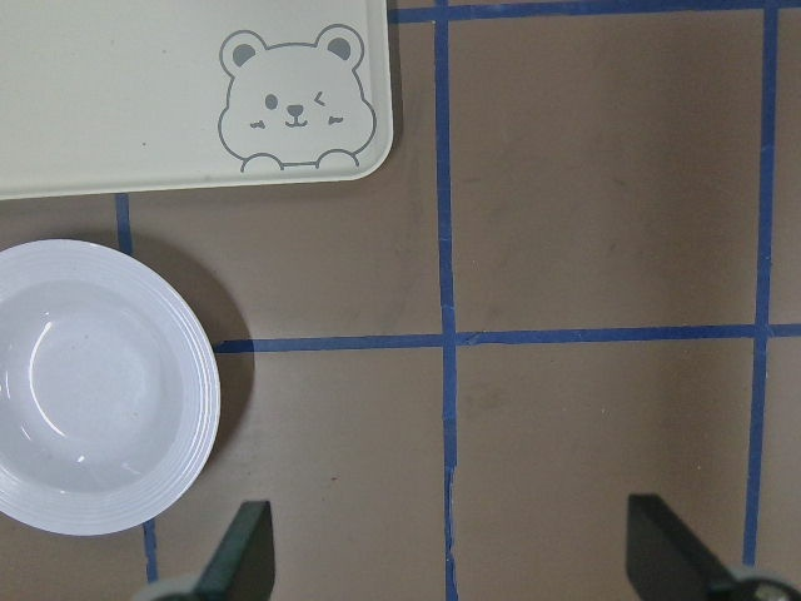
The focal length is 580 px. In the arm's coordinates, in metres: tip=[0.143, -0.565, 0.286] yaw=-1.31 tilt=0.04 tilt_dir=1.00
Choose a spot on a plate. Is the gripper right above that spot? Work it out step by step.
Plate: at (109, 382)
Spot straight below the gripper: (431, 353)
Error right in the picture: about -0.249 m
Error up in the picture: about -0.019 m
Picture right, in the arm's axes = (cos(yaw), sin(yaw)) = (cos(-1.31), sin(-1.31)) = (0.258, -0.966)
Picture up, in the arm's axes = (-sin(yaw), cos(yaw)) = (0.966, 0.258)
Move = error right * picture right + error up * picture up = -0.249 * (0.258, -0.966) + (-0.019) * (0.966, 0.258) = (-0.083, 0.236) m
Target = tip + move = (0.143, -0.565) + (-0.083, 0.236) = (0.060, -0.329) m
Distance to move = sqrt((-0.083)^2 + 0.236^2) = 0.250 m
Lined up (within 0.02 m)? 0.250 >= 0.02, so no
